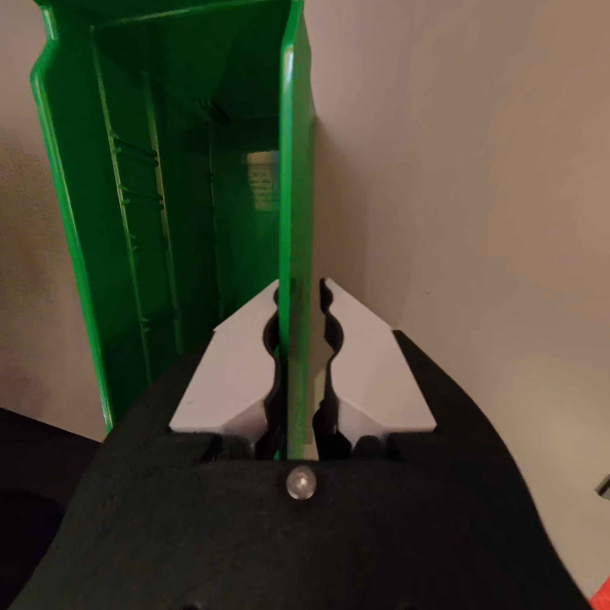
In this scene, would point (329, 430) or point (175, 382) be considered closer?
point (175, 382)

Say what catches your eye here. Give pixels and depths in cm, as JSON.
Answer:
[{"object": "green bin", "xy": [138, 198], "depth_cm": 13.7}, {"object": "pale sticker", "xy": [262, 181], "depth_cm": 18.4}]

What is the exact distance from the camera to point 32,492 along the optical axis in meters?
0.36

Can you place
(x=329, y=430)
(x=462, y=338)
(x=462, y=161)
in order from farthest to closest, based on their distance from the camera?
(x=329, y=430) → (x=462, y=338) → (x=462, y=161)

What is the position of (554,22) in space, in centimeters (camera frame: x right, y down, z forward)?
(13.3, -15.1, 13.6)

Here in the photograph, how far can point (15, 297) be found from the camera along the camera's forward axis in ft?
0.89

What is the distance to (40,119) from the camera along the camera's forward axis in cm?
9.9

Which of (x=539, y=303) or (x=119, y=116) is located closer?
(x=119, y=116)

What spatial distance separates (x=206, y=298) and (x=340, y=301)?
0.415 ft

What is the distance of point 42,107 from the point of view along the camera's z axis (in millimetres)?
98

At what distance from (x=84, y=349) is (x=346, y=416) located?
0.31 m

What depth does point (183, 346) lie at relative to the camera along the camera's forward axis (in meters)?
0.18

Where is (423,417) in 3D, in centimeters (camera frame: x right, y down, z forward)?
(3.0, 2.9, 6.5)

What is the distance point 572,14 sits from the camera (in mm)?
134

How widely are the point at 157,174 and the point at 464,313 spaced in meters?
0.22

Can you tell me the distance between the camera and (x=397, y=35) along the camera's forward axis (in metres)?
0.15

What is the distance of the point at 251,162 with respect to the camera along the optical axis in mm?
183

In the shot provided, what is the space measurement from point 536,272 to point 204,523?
215 mm
